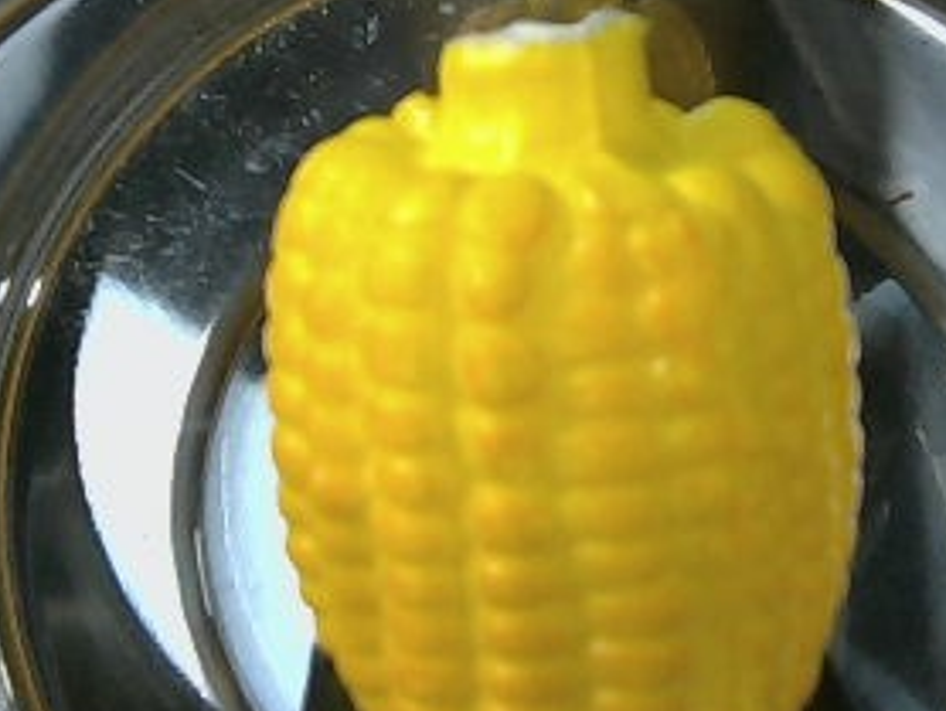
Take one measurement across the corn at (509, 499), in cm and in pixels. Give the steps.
Real size: about 5.1 cm
Edges: (279, 513), (860, 478)
Apparent size = sqrt((860 - 279)^2 + (513 - 478)^2) = 582 px
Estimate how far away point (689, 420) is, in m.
0.125
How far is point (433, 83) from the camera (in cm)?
22.0
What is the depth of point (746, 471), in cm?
12.7
